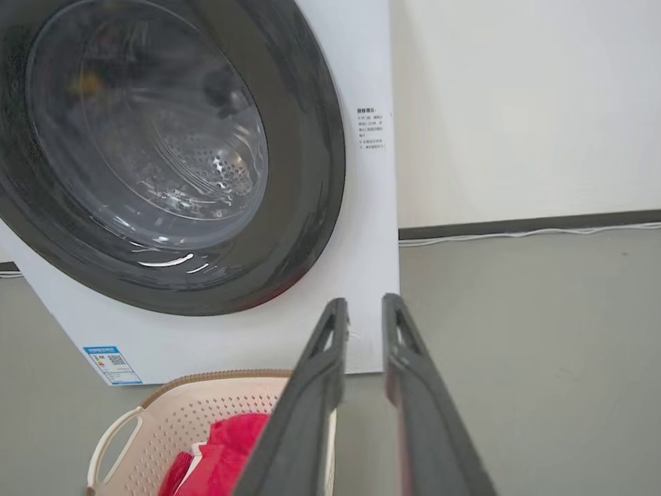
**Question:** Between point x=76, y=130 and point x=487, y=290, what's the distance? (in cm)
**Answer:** My estimate is 91.3 cm.

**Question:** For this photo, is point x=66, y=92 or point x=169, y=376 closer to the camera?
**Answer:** Going with point x=66, y=92.

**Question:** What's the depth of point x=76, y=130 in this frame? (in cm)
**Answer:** The depth is 49.7 cm.

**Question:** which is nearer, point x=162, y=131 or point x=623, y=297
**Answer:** Point x=162, y=131, it seems.

